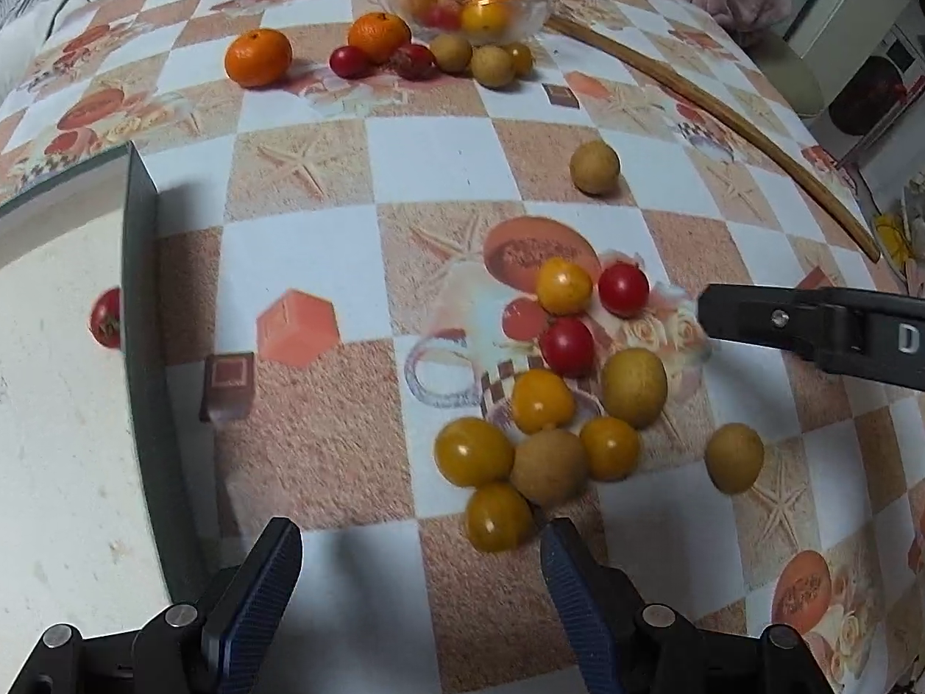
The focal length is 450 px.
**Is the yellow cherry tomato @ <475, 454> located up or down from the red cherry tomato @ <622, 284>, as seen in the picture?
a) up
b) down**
b) down

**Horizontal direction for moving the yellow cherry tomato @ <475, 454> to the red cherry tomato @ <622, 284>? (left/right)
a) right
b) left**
a) right

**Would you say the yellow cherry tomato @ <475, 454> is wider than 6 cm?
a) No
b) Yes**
a) No

